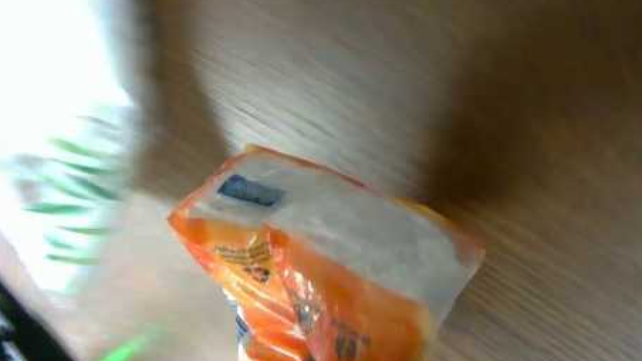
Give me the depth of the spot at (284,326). ~10 centimeters
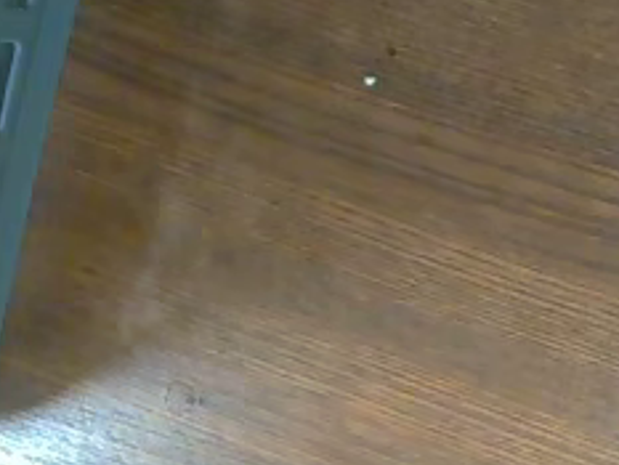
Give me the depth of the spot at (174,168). ~31 centimeters
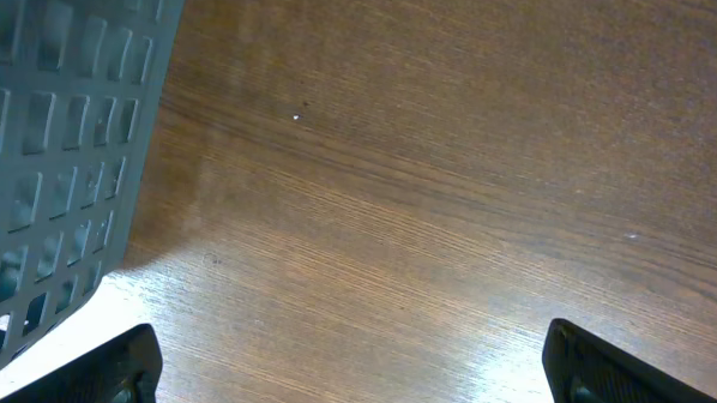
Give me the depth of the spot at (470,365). ~29 centimeters
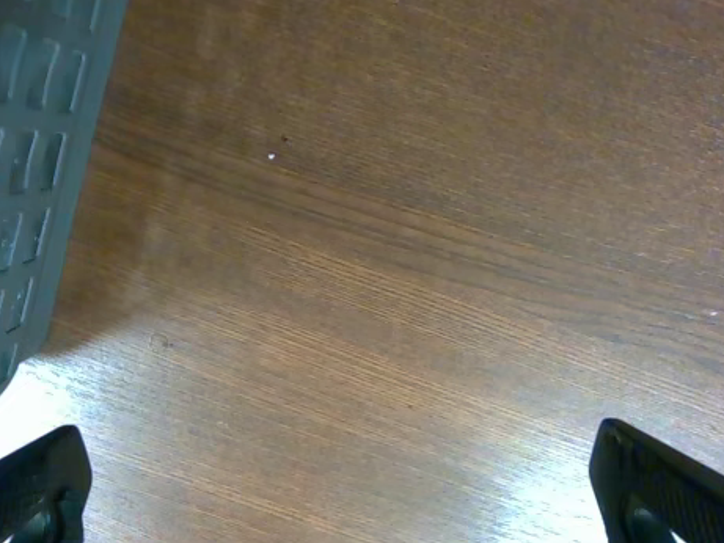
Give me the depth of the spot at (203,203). ~28 centimeters
